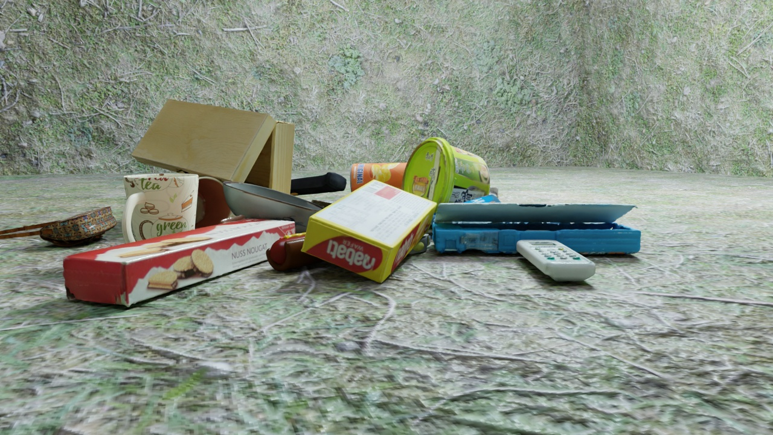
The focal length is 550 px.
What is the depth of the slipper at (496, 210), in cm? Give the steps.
Opposite edges: (437, 208), (573, 208)
Real span parallel to the image plane ≈ 19.9 cm
Span in pixels = 573 - 437 = 136 px
Distance from the camera = focal length × real span / span in pixels = 550 × 19.9 / 136 = 80.5 cm
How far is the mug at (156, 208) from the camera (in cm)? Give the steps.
Opposite edges: (124, 209), (197, 208)
Real span parallel to the image plane ≈ 8.3 cm
Span in pixels = √((197 - 124)² + (209 - 208)²) = 73 px
Distance from the camera = focal length × real span / span in pixels = 550 × 8.3 / 73 = 62.5 cm
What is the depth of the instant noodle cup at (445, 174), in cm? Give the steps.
Opposite edges: (404, 171), (489, 171)
Real span parallel to the image plane ≈ 14.1 cm
Span in pixels = 489 - 404 = 85 px
Distance from the camera = focal length × real span / span in pixels = 550 × 14.1 / 85 = 91.2 cm
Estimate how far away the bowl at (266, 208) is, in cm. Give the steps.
Opposite edges: (223, 182), (319, 210)
Real span parallel to the image plane ≈ 14.1 cm
Span in pixels = √((319 - 223)² + (210 - 182)²) = 100 px
Distance from the camera = focal length × real span / span in pixels = 550 × 14.1 / 100 = 77.5 cm
